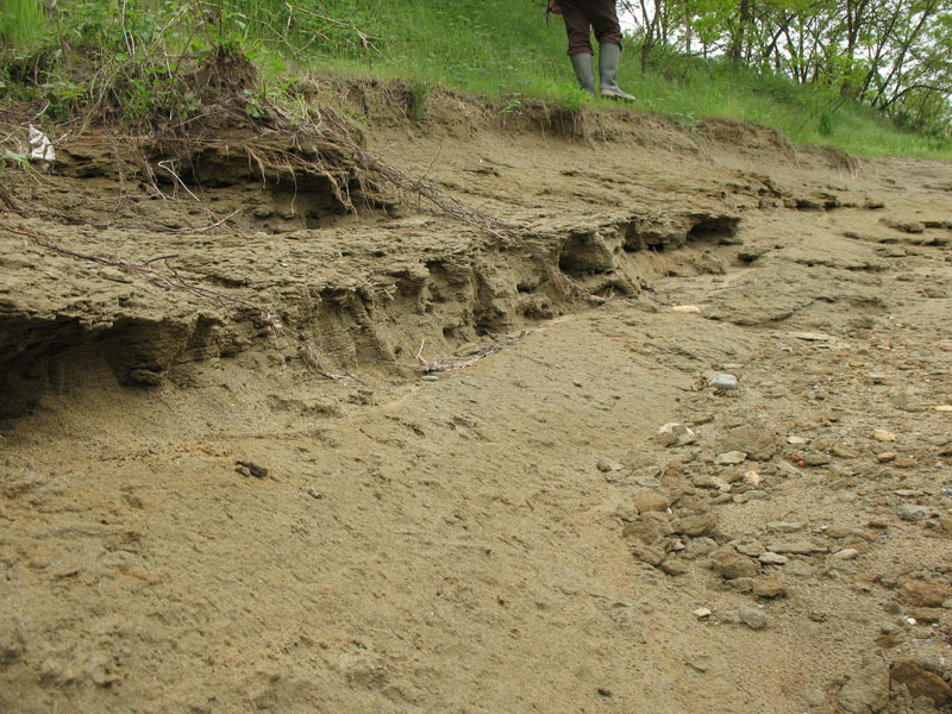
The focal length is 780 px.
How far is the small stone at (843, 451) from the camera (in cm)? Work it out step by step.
Edge pixels: (830, 448), (857, 455)
True size ≈ 10.8 cm
Size in the image = √((857 − 830)² + (455 − 448)²) = 28 px
Distance from the camera = focal length × true size ÷ size in the image = 780 × 10.8 ÷ 28 = 300.9 cm
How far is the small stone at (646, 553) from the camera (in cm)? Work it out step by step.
Edge pixels: (631, 546), (666, 559)
True size ≈ 12.2 cm
Size in the image = √((666 − 631)² + (559 − 546)²) = 37 px
Distance from the camera = focal length × true size ÷ size in the image = 780 × 12.2 ÷ 37 = 257.2 cm
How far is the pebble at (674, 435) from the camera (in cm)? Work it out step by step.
Edge pixels: (656, 434), (696, 434)
True size ≈ 16.6 cm
Size in the image = 696 − 656 = 40 px
Distance from the camera = focal length × true size ÷ size in the image = 780 × 16.6 ÷ 40 = 323.7 cm
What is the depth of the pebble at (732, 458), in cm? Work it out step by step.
Edge pixels: (715, 458), (746, 458)
True size ≈ 12.1 cm
Size in the image = 746 − 715 = 31 px
Distance from the camera = focal length × true size ÷ size in the image = 780 × 12.1 ÷ 31 = 304.5 cm
